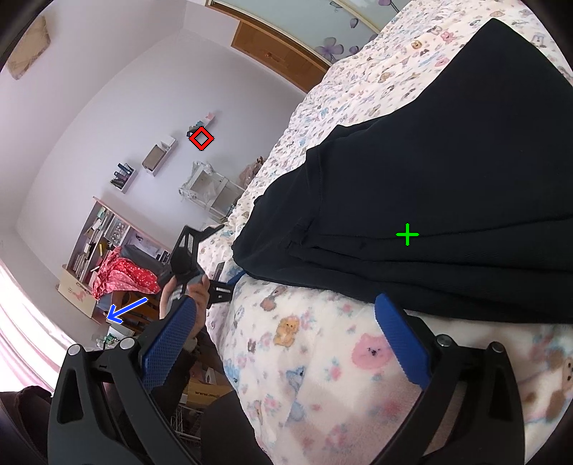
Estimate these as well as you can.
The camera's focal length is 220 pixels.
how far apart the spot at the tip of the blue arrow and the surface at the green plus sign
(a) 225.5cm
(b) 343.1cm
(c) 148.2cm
(c) 148.2cm
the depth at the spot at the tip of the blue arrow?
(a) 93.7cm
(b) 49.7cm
(a) 93.7cm
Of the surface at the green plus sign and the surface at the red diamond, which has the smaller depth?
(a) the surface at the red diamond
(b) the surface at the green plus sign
(b) the surface at the green plus sign
